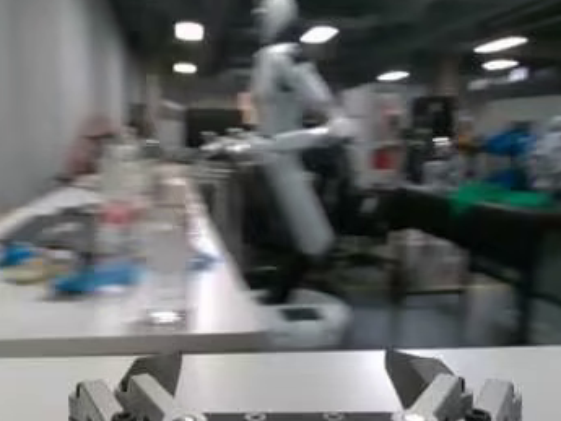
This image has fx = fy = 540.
> What's the depth of the point at (487, 324) in this frame? [metres]
3.16
> how about the point at (402, 56), is it farther than 18 meters from the camera
(yes/no)
No
> How much greater is the camera distance to the point at (389, 296) than to the point at (189, 371)? [metres]
3.06
